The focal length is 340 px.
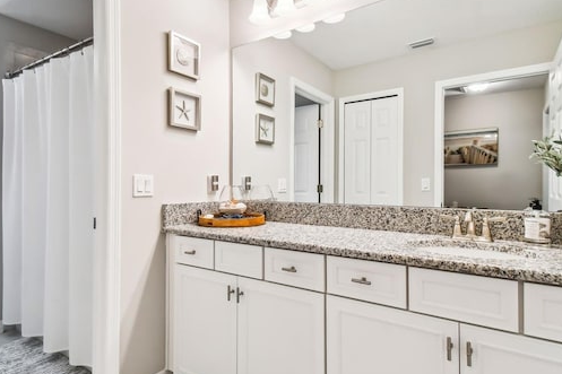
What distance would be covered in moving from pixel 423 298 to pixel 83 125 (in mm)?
1973

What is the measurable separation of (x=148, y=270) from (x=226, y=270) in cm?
50

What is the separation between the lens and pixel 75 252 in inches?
77.4

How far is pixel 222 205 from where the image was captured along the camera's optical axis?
2091 mm

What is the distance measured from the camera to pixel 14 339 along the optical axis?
242cm

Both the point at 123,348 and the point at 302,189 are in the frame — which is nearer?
the point at 123,348

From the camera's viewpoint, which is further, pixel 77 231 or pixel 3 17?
pixel 3 17

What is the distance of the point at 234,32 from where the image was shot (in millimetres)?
2314

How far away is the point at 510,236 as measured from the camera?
1.46 meters

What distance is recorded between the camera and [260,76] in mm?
2263

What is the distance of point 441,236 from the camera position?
1.57 meters

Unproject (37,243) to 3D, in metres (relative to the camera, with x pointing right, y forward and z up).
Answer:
(-1.66, 2.31, -0.39)

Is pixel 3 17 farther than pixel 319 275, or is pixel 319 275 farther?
pixel 3 17

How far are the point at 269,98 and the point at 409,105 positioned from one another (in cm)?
91

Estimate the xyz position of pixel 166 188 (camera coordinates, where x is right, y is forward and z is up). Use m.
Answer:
(-0.64, 1.90, -0.01)

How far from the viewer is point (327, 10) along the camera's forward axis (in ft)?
6.40

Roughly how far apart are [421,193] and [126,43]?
163cm

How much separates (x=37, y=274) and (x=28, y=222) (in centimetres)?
36

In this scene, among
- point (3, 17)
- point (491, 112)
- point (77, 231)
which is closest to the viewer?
point (491, 112)

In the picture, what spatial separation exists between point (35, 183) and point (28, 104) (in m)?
0.55

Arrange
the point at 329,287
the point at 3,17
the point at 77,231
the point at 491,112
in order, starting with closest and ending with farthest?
the point at 329,287 < the point at 491,112 < the point at 77,231 < the point at 3,17

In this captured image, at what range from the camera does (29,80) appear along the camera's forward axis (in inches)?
92.6

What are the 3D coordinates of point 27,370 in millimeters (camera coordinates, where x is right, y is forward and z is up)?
(-1517, 2001, -1098)
